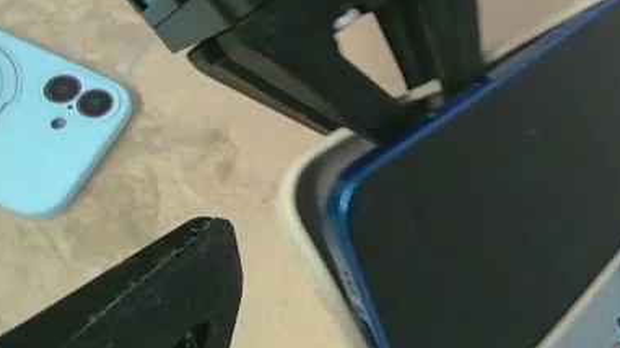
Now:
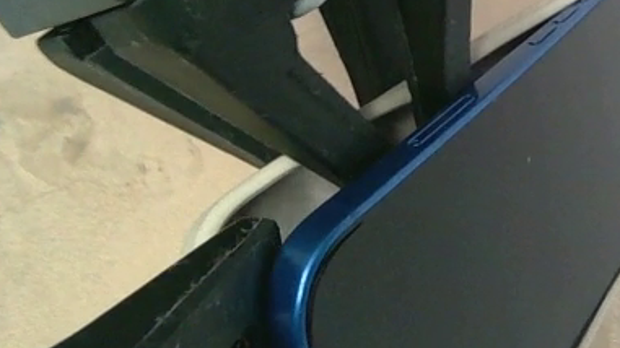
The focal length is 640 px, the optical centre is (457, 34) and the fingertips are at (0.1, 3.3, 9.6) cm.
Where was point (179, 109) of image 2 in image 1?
[274, 96]
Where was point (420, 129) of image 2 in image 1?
[441, 106]
